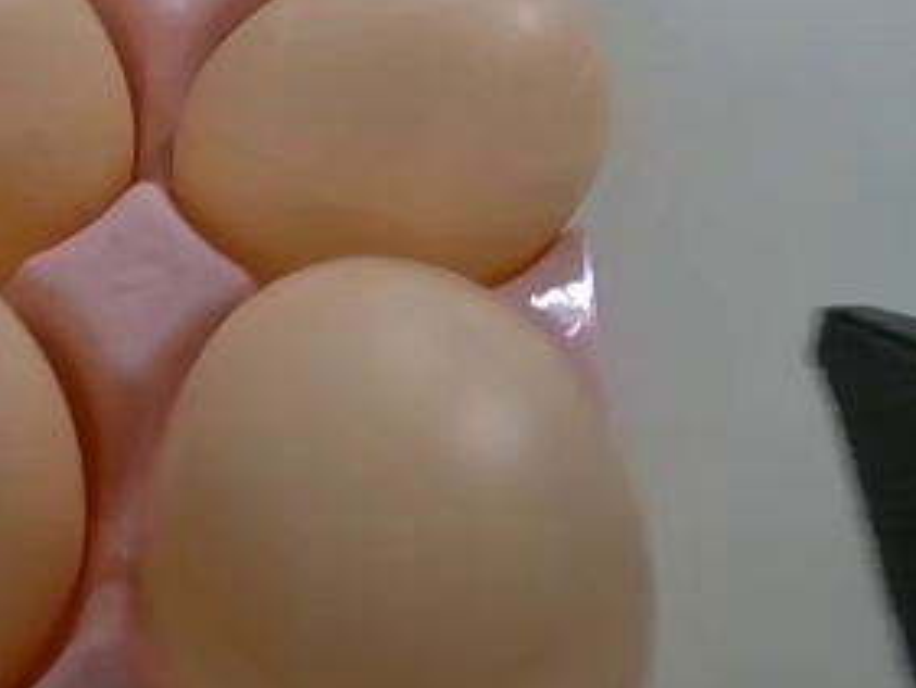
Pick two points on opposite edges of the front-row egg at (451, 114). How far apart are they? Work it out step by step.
Physical size ≈ 4.4 cm
Edges: (184, 111), (608, 117)
Size in pixels = sqrt((608 - 184)^2 + (117 - 111)^2) = 424 px
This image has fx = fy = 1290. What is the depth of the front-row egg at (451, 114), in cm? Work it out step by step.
Depth = focal length * physical size / size in pixels = 1290 * 4.4 / 424 = 13.4 cm
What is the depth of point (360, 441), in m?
0.094
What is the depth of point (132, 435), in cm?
11.3
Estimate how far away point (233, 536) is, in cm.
9.4
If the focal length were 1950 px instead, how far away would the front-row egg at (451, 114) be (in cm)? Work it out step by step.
Depth = focal length * physical size / size in pixels = 1950 * 4.4 / 424 = 20.2 cm
